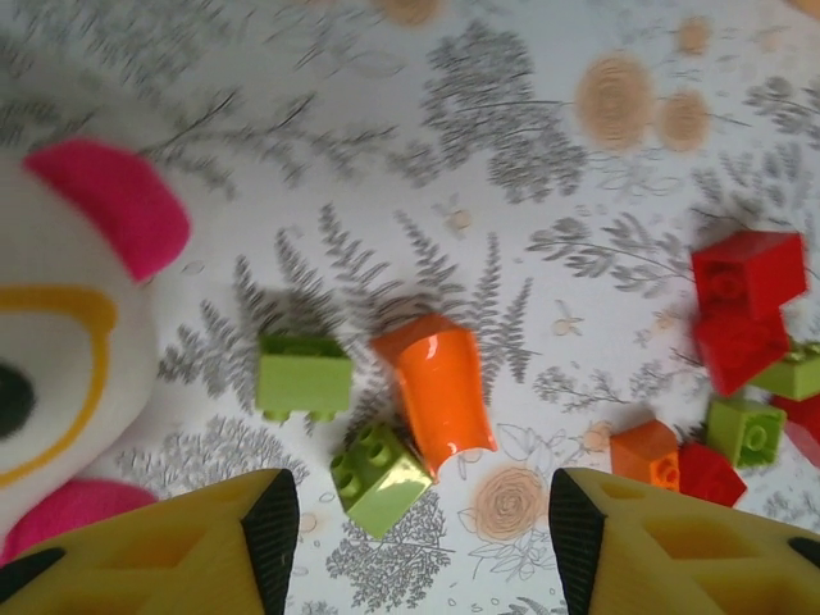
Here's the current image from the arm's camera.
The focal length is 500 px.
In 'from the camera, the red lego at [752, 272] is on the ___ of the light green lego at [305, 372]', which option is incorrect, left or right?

Left.

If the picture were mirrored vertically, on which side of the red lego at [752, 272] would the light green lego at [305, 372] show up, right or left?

Left.

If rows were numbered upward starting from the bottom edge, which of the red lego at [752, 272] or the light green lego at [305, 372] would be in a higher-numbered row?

The red lego.

